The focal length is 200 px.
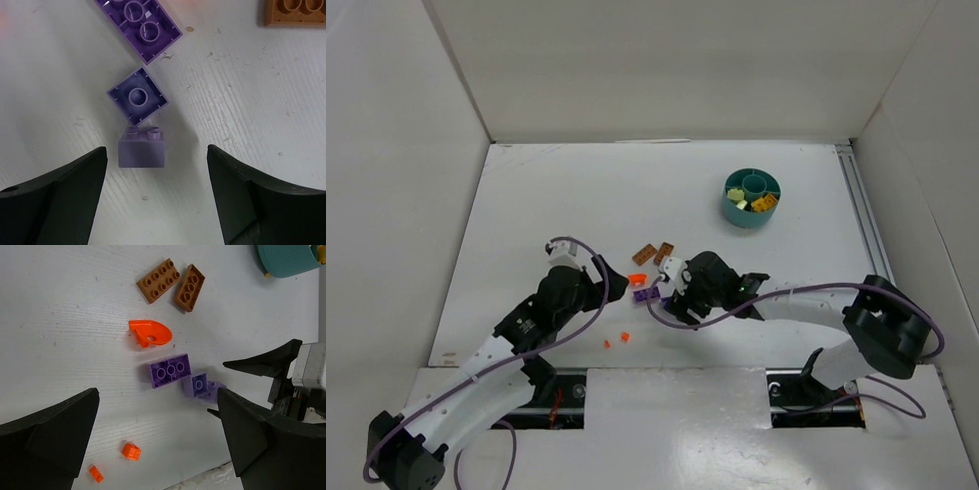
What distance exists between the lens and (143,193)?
176 mm

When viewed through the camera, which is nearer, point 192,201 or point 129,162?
point 129,162

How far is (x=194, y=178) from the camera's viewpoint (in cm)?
17.5

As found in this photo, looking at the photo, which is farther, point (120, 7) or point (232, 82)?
point (232, 82)

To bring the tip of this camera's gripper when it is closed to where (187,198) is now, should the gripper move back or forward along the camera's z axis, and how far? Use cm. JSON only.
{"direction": "forward", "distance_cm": 3.0}

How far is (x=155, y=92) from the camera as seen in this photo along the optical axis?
0.468 ft

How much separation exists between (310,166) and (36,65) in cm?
24.4

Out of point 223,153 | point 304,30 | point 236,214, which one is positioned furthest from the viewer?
point 304,30

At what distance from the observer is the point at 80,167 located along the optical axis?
0.333 feet

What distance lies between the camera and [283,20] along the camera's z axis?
148 millimetres

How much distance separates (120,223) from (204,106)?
128 millimetres

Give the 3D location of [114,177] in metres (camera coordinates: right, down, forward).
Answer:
(-0.043, 0.046, 0.173)

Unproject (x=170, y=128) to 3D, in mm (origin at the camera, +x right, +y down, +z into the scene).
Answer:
(6, 4, 167)

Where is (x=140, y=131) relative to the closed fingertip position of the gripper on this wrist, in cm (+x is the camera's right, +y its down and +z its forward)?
(-1.3, -1.3, 0.7)

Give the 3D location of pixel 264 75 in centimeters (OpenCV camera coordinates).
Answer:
(8.1, -3.9, 16.1)

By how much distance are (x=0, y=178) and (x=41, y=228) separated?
14.0 centimetres

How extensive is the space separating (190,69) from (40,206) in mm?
131

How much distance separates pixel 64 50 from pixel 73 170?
0.102 meters

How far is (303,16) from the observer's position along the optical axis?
0.487 feet

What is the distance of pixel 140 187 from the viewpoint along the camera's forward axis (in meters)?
0.175

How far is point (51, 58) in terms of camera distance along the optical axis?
0.154 meters

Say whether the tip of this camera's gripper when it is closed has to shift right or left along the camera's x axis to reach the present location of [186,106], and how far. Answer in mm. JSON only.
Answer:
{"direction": "right", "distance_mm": 24}

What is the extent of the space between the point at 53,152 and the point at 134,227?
0.320 ft

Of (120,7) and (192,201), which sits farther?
(192,201)

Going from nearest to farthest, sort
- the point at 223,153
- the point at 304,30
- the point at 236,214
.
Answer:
1. the point at 236,214
2. the point at 223,153
3. the point at 304,30

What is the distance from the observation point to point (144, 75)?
0.459 ft

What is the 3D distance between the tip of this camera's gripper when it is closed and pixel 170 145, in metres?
0.023
